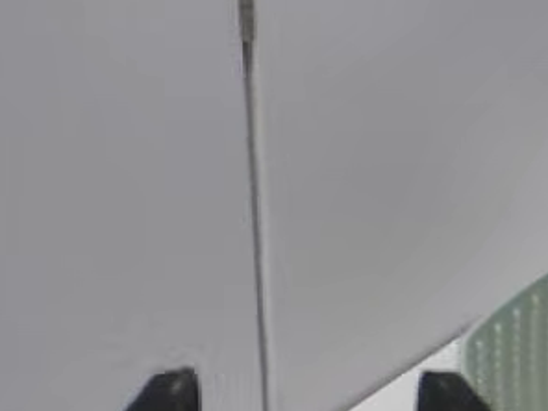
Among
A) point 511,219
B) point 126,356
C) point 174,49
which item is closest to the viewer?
point 174,49

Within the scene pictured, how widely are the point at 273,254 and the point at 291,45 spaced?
0.081 m

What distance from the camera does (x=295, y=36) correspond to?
317 millimetres

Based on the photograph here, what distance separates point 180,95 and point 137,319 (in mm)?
78

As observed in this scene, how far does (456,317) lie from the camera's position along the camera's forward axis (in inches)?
17.92

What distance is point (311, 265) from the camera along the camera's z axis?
14.33 inches

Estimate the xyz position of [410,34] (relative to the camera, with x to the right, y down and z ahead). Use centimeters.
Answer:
(5.4, -6.8, 35.8)

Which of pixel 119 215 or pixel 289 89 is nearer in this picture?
pixel 119 215

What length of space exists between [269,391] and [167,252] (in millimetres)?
93

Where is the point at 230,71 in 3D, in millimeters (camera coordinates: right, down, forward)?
(-14, -45, 302)

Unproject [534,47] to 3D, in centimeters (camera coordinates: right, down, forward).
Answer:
(12.0, -7.3, 41.9)

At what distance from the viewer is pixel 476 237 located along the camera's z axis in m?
0.443

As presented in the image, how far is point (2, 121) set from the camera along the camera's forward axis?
0.253 meters

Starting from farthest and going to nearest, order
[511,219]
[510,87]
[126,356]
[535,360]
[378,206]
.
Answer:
[511,219] → [510,87] → [378,206] → [535,360] → [126,356]

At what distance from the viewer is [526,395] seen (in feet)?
1.114

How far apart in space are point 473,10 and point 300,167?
10.6cm

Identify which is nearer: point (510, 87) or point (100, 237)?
point (100, 237)

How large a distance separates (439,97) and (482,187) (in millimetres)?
67

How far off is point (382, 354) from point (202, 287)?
12.7 centimetres

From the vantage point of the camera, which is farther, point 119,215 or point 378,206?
point 378,206

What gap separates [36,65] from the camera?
0.255 meters

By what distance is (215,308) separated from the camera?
33.3cm

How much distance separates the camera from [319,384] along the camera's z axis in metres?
0.394
